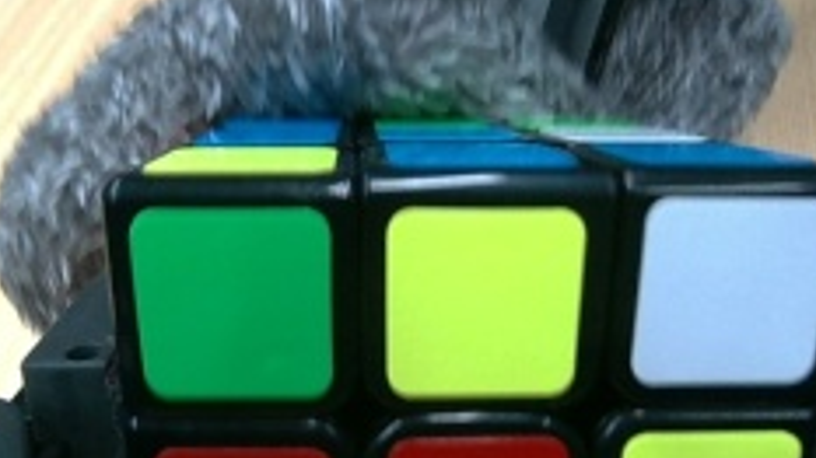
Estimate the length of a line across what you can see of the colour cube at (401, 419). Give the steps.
Physical span ≈ 5.8 cm
Edge pixels: (127, 419), (814, 419)
Apparent span = 814 − 127 = 687 px
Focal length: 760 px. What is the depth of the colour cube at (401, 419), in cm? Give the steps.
Distance = focal length × physical span ÷ apparent span = 760 × 5.8 ÷ 687 = 6.4 cm
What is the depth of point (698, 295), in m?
0.06
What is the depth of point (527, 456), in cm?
6.5
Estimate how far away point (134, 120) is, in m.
0.10
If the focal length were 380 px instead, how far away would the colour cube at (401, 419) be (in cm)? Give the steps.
Distance = focal length × physical span ÷ apparent span = 380 × 5.8 ÷ 687 = 3.2 cm
